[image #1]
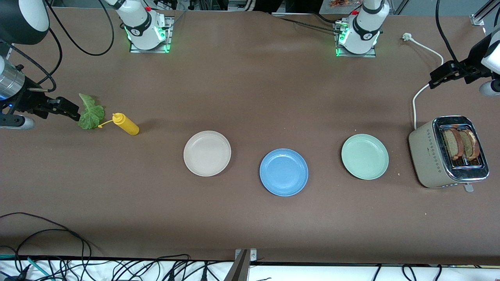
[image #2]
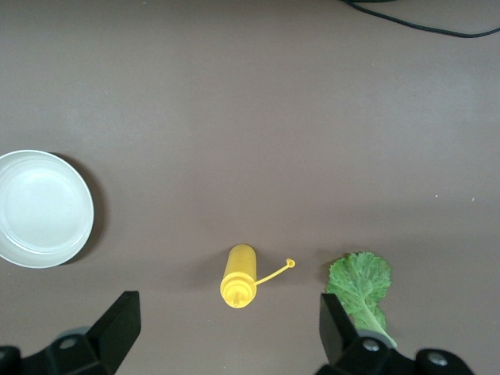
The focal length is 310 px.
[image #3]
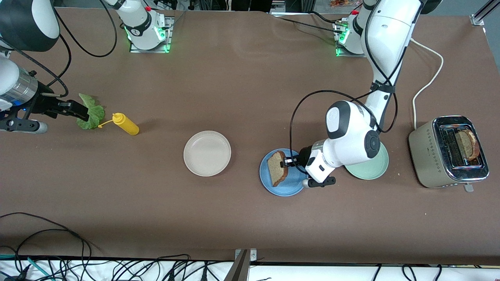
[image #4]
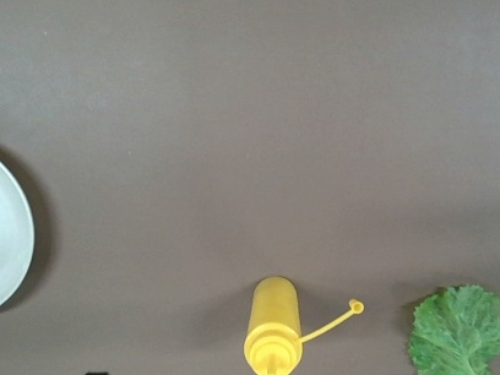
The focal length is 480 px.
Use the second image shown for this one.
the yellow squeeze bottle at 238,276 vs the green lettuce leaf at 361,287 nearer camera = the yellow squeeze bottle
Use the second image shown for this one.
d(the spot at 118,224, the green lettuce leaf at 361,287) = 16.9 inches
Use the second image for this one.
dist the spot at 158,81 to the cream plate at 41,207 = 11.7 inches
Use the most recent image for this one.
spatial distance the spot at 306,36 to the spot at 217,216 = 8.1 inches
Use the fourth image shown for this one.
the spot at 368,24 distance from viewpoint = 18.8 inches
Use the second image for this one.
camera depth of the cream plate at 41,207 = 20.7 inches
